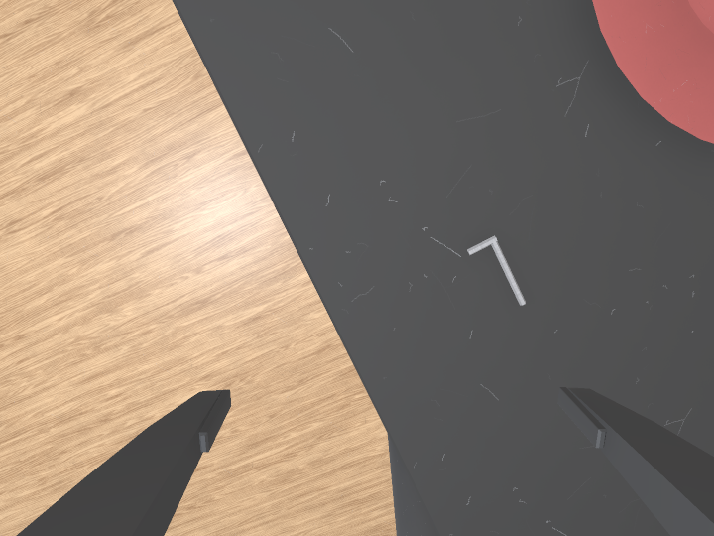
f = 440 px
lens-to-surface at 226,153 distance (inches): 40.7
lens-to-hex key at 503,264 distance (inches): 10.1
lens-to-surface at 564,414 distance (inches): 11.2
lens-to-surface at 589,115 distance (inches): 9.4
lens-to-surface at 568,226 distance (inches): 10.0
